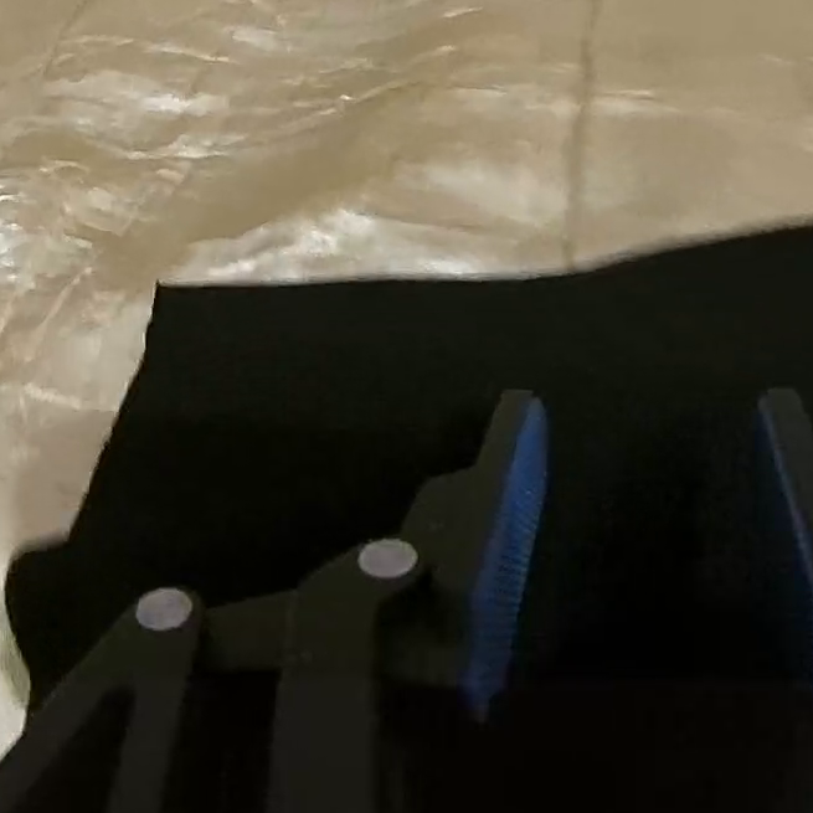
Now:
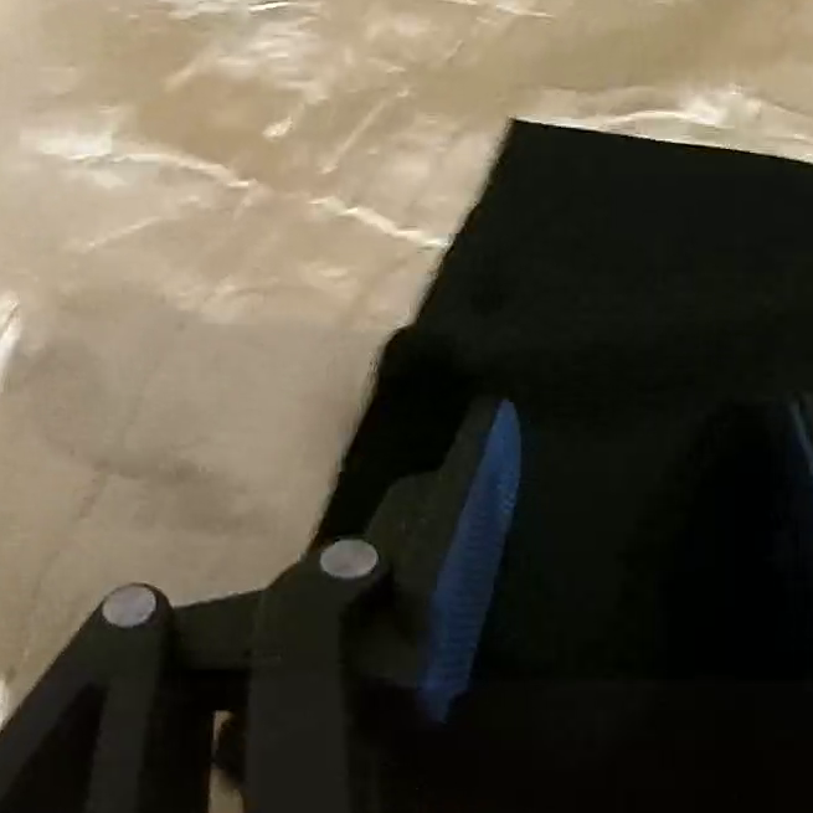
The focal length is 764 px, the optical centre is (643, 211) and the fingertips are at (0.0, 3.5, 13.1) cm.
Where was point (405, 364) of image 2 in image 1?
[83, 527]
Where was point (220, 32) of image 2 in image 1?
out of view
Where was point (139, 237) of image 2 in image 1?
out of view
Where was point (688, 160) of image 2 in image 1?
[299, 298]
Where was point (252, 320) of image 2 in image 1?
out of view
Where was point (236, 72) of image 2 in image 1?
out of view
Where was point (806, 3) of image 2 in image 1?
[446, 85]
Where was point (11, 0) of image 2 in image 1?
out of view
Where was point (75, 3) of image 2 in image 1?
out of view
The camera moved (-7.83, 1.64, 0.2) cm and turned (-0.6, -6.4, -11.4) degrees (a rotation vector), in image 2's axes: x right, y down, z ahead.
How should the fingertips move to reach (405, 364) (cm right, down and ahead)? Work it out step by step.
Match in image 1: (83, 527)
Lens distortion: too large to triangulate
Depth by eye ≈ 13.8 cm
Right of the camera ≈ -4.5 cm
Down from the camera ≈ 2.9 cm
Offset = (right, down, depth) - fingertips = (-4.5, 2.9, 13.8) - (0.0, 3.5, 13.1) = (-4.5, -0.6, 0.7) cm
Between the fingers? maybe
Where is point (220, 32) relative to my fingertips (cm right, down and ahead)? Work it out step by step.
Match in image 1: out of view, so can't triangulate
Depth by eye ≈ 19.9 cm
Right of the camera ≈ -12.7 cm
Down from the camera ≈ -5.4 cm
Offset = (right, down, depth) - fingertips = (-12.7, -5.4, 19.9) - (0.0, 3.5, 13.1) = (-12.7, -8.9, 6.8) cm
Between the fingers? no
